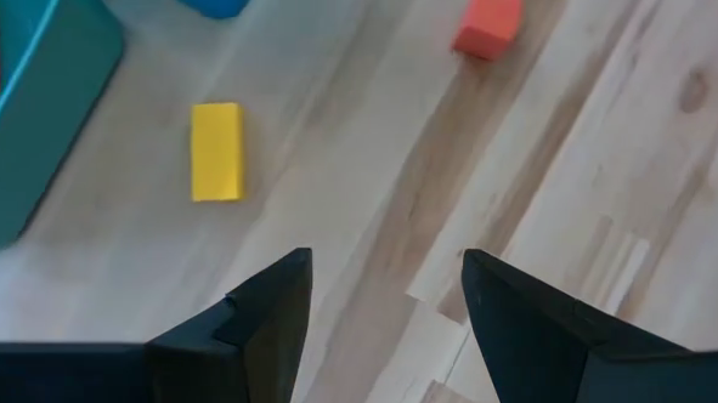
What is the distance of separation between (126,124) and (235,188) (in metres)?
0.086

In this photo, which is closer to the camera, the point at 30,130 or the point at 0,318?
the point at 30,130

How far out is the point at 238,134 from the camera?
9.68 inches

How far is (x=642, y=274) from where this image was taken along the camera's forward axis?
0.862 feet

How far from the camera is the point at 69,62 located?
20.5cm

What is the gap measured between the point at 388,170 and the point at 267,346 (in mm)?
196

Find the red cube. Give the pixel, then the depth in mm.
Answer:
[490,23], 237 mm

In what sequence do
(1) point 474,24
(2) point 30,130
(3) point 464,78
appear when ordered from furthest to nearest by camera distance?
1. (3) point 464,78
2. (1) point 474,24
3. (2) point 30,130

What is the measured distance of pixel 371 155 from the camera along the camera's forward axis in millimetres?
256

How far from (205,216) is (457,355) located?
0.185m

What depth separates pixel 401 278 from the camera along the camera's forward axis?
0.255 metres

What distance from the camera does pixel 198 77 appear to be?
0.255m

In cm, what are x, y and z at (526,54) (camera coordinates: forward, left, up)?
(26.3, -11.3, 9.9)

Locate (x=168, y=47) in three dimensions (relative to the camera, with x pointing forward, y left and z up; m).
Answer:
(0.255, 0.125, 0.101)

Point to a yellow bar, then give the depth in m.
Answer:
(216, 151), 0.242 m

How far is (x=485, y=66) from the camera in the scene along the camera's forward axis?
26.2cm

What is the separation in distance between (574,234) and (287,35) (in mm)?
231

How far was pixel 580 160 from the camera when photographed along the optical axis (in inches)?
10.34

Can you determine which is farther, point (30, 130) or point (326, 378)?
point (326, 378)
